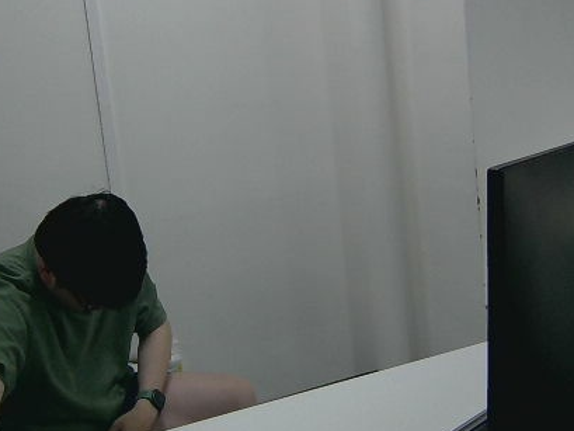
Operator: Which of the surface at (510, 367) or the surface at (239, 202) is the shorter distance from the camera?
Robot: the surface at (510, 367)
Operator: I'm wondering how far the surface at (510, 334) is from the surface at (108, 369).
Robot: ~1.1 m
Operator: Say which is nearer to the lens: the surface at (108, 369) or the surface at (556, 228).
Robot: the surface at (556, 228)
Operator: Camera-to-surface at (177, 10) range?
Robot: ~2.1 m
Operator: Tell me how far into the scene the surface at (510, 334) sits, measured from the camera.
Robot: ~0.5 m
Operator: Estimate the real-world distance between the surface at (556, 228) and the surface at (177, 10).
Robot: ~1.9 m
